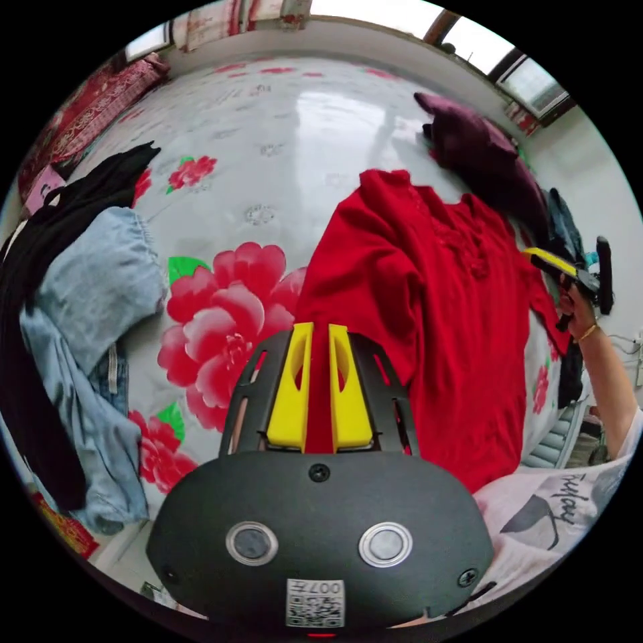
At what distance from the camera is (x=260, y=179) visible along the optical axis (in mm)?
202

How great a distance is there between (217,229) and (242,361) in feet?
0.519

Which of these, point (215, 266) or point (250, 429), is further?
point (215, 266)

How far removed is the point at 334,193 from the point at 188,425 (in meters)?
0.335

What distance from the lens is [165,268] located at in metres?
0.173

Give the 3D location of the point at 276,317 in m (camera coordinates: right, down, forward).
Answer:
(-0.049, -0.009, 0.185)

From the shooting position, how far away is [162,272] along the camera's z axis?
171 millimetres

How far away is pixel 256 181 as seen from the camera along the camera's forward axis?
0.658 ft

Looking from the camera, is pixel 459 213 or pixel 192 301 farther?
pixel 459 213

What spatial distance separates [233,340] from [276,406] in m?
0.130

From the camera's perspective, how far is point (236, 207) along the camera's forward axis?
19.3 cm

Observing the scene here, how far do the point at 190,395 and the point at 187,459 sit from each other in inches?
3.44

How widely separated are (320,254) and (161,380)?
0.757 ft

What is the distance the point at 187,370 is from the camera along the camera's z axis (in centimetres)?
16.6

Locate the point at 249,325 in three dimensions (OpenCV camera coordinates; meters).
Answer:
(-0.076, -0.001, 0.181)

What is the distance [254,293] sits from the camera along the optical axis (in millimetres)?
185

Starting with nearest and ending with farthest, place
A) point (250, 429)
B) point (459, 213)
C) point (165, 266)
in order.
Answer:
point (250, 429)
point (165, 266)
point (459, 213)

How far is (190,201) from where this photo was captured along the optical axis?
0.186m

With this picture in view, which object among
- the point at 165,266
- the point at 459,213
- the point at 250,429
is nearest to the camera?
the point at 250,429

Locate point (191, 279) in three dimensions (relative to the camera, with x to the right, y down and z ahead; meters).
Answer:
(-0.150, -0.053, 0.177)

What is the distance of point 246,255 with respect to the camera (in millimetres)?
188

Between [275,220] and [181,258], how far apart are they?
123mm
